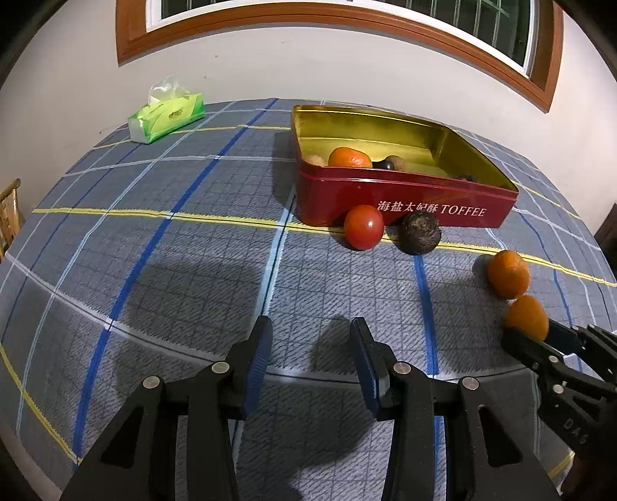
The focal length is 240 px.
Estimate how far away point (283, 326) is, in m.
0.131
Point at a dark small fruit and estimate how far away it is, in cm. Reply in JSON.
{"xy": [418, 232], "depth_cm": 16.1}
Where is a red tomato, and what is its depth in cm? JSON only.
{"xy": [363, 228], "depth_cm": 15.4}
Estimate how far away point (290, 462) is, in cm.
8.3
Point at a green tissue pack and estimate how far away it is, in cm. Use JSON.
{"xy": [170, 108], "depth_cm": 29.6}
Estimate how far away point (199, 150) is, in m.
0.269
